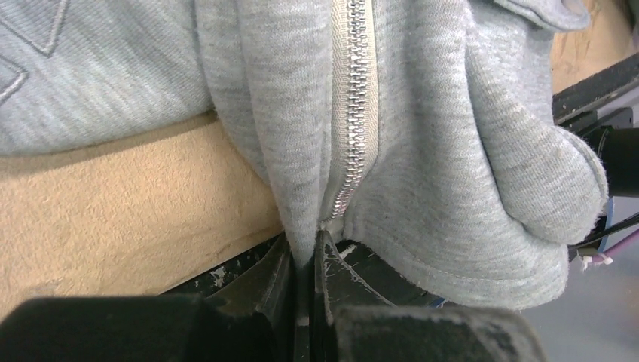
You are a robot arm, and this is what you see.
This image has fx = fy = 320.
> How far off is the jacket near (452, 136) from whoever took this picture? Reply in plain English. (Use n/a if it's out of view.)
I'd estimate 11.3 centimeters.
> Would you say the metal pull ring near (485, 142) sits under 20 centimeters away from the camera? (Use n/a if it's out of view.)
n/a
